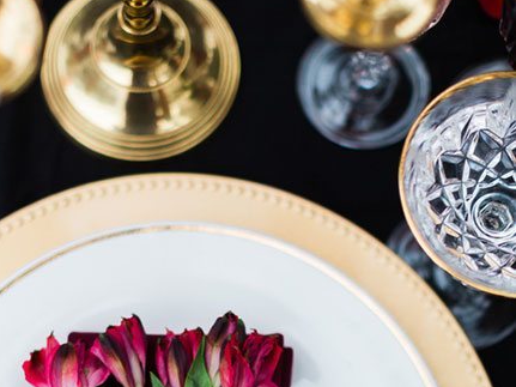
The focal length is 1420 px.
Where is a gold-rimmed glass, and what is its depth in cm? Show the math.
Position in the image: (466, 188)
Endpoints: (459, 83), (490, 330)
Size in the image = √((490 − 459)² + (330 − 83)²) = 249 px
True size ≈ 12.7 cm
Depth = focal length × true size ÷ size in the image = 1420 × 12.7 ÷ 249 = 72.4 cm
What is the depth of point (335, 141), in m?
0.757
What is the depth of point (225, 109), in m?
0.754
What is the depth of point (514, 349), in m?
0.735
